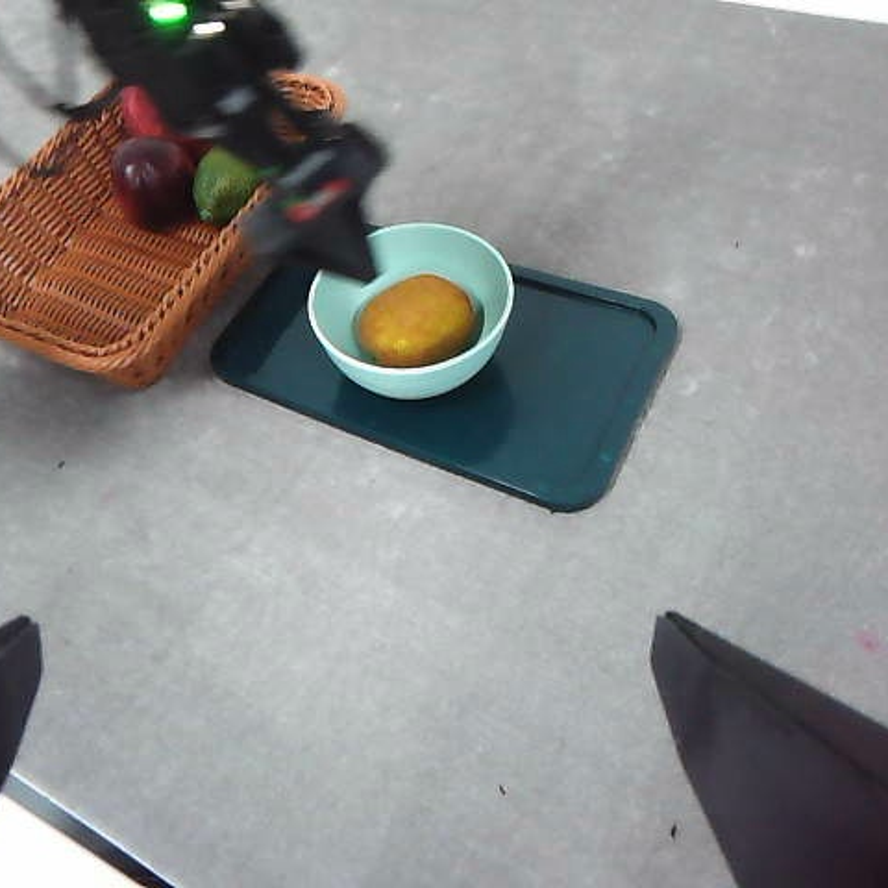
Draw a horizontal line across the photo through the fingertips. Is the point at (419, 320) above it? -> yes
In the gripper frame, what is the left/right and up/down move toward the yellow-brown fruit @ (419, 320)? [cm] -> 4.3 cm to the right, 3.8 cm down
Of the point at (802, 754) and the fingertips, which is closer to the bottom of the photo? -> the point at (802, 754)
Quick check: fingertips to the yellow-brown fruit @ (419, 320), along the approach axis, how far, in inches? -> ~14.8 in
